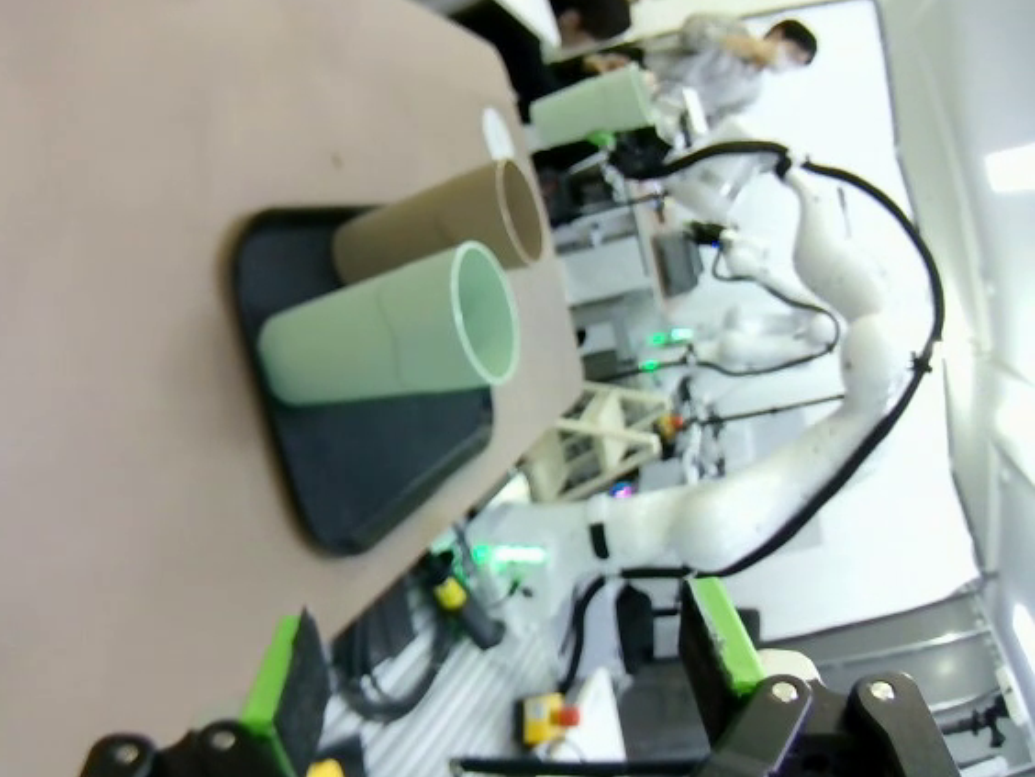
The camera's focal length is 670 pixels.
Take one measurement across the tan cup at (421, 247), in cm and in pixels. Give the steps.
Physical span ≈ 17.1 cm
Edge pixels: (342, 280), (536, 202)
Span in the image = √((536 - 342)² + (280 - 202)²) = 209 px
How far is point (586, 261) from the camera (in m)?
2.898
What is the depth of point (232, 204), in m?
0.444
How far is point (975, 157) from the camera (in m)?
2.376
